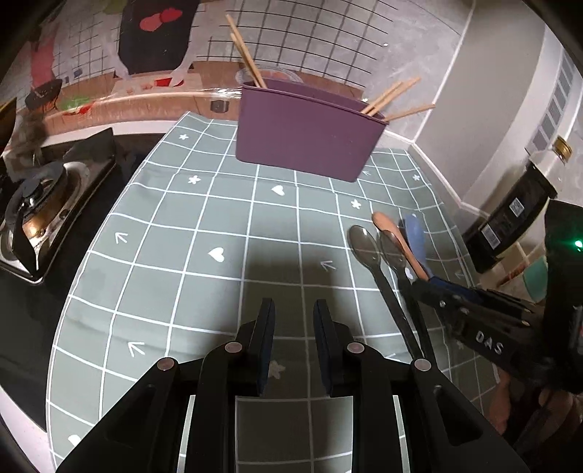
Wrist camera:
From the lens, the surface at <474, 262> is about 269mm away.
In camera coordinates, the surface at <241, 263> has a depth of 187mm.
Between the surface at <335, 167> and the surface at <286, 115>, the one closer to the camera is the surface at <286, 115>.
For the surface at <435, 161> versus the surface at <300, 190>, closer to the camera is the surface at <300, 190>.
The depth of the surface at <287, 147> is 267mm.
